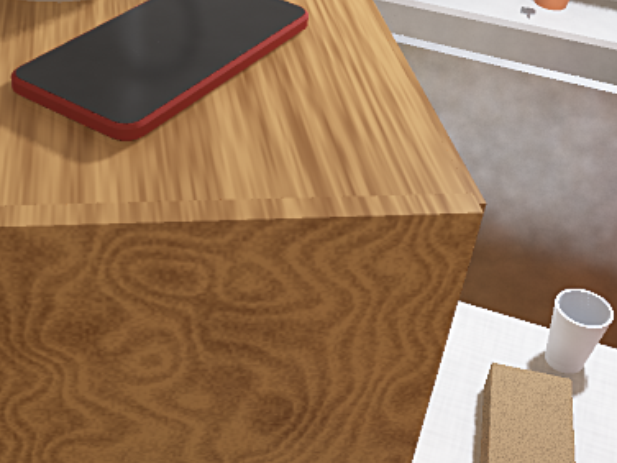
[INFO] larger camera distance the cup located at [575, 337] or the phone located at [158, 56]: the cup
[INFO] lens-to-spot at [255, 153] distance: 37.7 cm
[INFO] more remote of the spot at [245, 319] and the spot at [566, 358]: the spot at [566, 358]
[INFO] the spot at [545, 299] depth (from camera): 139.2 cm
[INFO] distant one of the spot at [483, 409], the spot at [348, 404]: the spot at [483, 409]
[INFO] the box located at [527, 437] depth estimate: 103.9 cm
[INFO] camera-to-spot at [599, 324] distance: 116.9 cm
